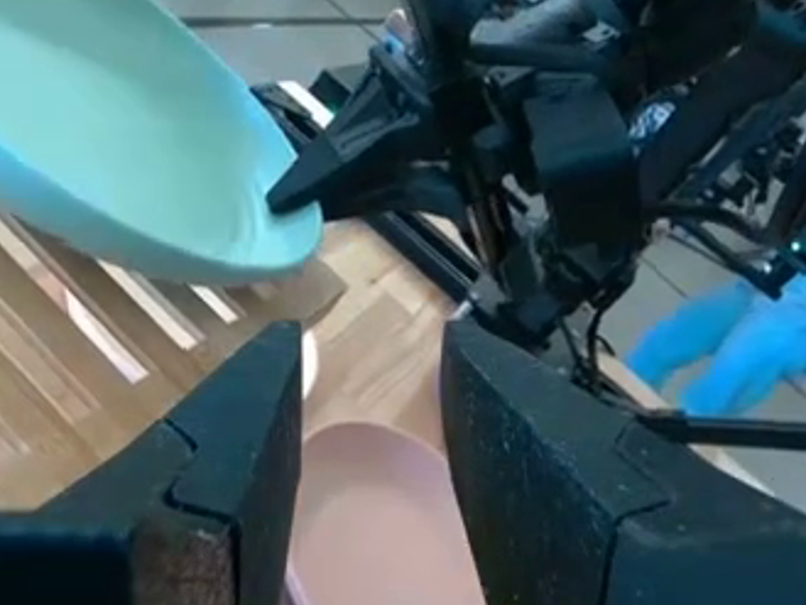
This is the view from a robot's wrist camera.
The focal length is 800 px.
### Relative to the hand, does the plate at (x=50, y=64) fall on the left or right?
In the photo, the plate at (x=50, y=64) is found to the left of the gripper.

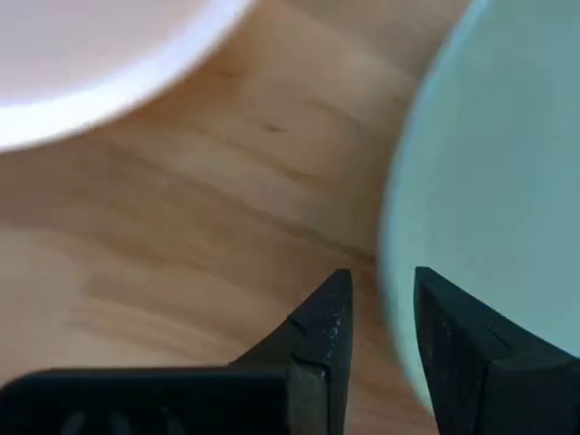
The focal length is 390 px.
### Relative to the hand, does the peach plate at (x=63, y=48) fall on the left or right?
In the photo, the peach plate at (x=63, y=48) is found to the left of the gripper.

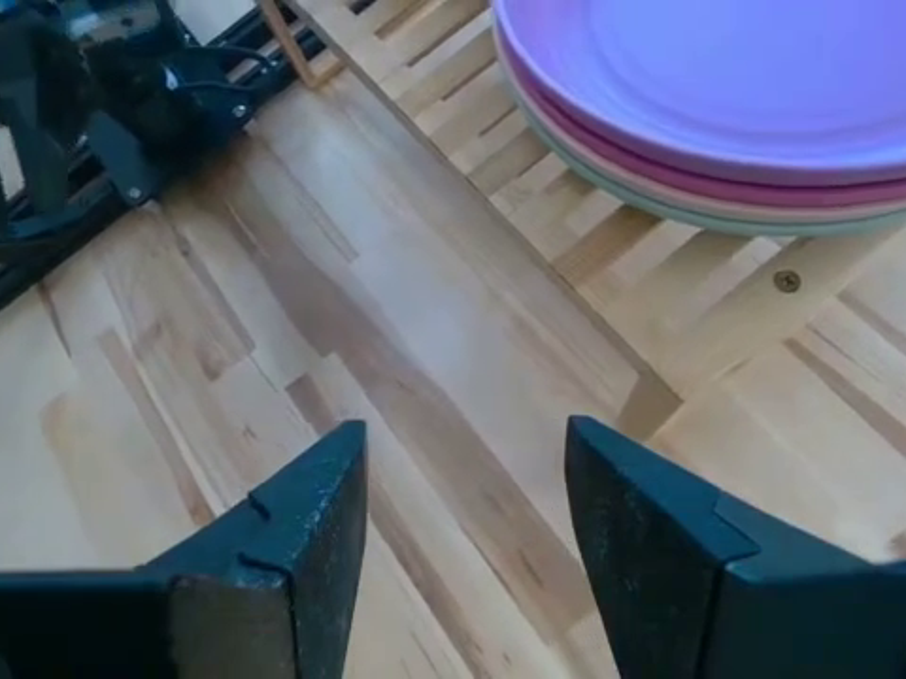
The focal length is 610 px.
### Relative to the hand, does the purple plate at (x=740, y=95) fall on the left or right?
In the photo, the purple plate at (x=740, y=95) is found to the right of the gripper.

